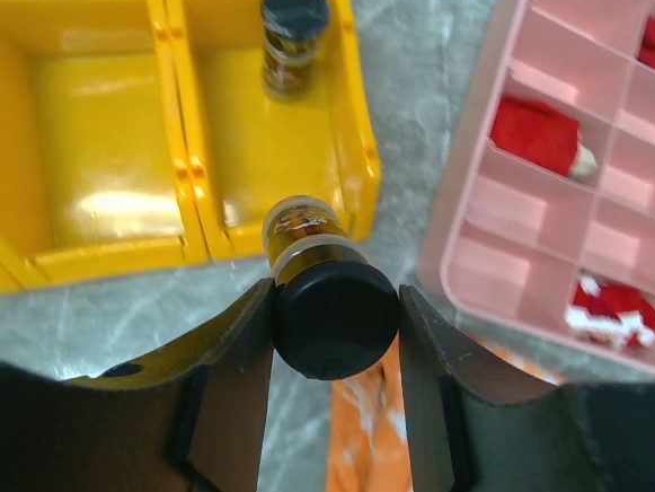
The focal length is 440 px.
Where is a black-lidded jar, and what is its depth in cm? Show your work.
Pixel: (294, 9)
Endpoints: (264, 38), (320, 38)
Size in the image = 320 - 264 = 56 px
Actual size ≈ 3.6 cm
Distance = focal length × actual size / size in the image = 440 × 3.6 / 56 = 28.3 cm
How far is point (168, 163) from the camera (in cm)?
34.1
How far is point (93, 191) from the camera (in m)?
0.329
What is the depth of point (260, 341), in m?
0.117
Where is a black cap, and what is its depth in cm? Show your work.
Pixel: (336, 310)
Endpoints: (330, 379), (342, 261)
Size in the image = √((342 - 330)² + (379 - 261)²) = 119 px
Actual size ≈ 3.9 cm
Distance = focal length × actual size / size in the image = 440 × 3.9 / 119 = 14.4 cm
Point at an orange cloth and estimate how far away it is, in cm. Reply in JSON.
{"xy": [369, 464], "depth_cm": 33.5}
